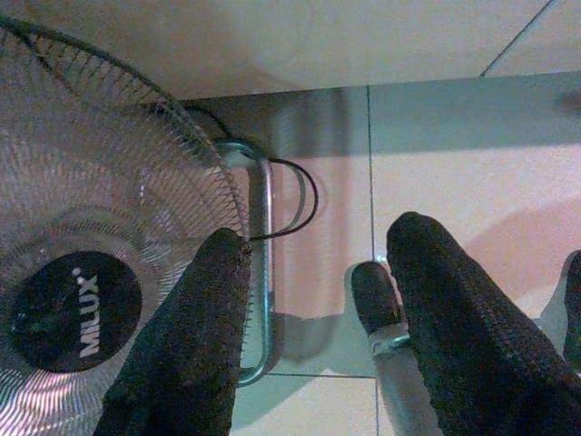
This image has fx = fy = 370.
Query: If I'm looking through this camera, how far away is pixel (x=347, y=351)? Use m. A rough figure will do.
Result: Approximately 0.60 m
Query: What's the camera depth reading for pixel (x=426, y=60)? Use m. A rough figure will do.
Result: Approximately 0.47 m
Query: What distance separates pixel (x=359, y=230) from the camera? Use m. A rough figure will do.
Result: Approximately 0.61 m
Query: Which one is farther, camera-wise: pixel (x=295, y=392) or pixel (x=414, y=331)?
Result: Pixel (x=295, y=392)
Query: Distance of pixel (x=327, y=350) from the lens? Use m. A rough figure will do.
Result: Approximately 0.60 m
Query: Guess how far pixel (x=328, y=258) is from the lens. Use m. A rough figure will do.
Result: Approximately 0.61 m
